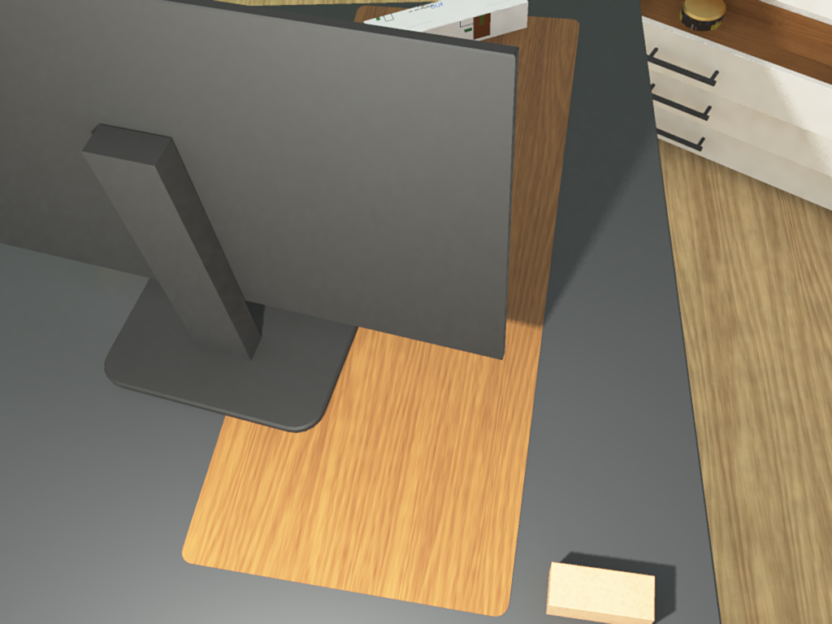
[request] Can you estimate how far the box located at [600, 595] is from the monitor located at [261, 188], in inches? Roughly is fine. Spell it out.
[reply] Fifteen inches.
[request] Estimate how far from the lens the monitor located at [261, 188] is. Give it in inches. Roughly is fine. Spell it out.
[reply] Twenty-three inches.
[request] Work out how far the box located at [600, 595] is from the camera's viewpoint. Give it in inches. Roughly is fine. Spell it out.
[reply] Twenty-five inches.
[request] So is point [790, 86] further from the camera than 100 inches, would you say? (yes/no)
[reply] No.
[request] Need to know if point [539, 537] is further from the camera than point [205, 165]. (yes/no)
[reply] Yes.
